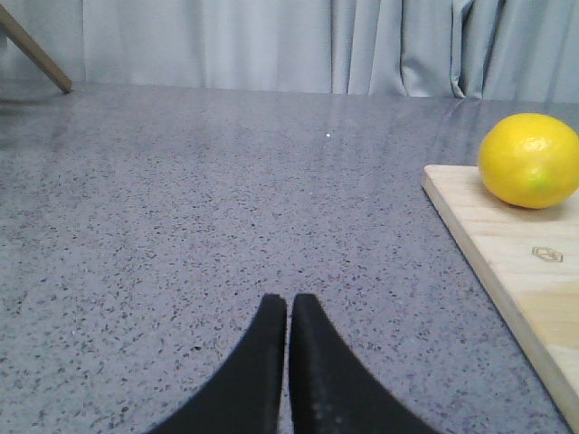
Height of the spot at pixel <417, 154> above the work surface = 0 centimetres
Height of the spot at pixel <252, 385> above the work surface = 11 centimetres
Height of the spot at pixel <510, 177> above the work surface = 5 centimetres
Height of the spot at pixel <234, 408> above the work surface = 11 centimetres
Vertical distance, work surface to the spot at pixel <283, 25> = 9 centimetres
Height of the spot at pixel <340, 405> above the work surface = 11 centimetres
